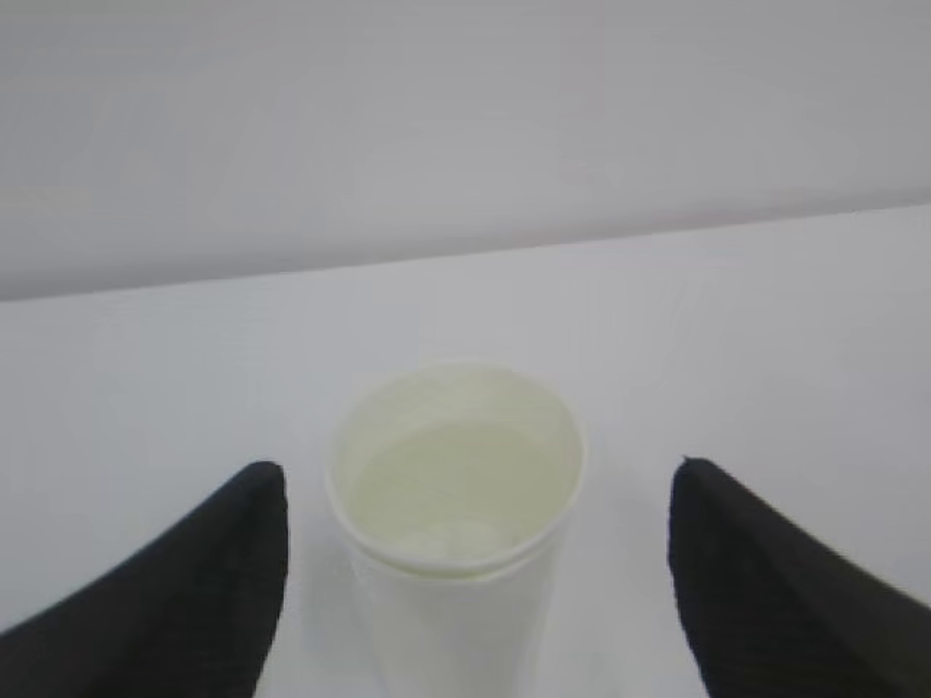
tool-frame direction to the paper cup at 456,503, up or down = down
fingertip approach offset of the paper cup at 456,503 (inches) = 3.9
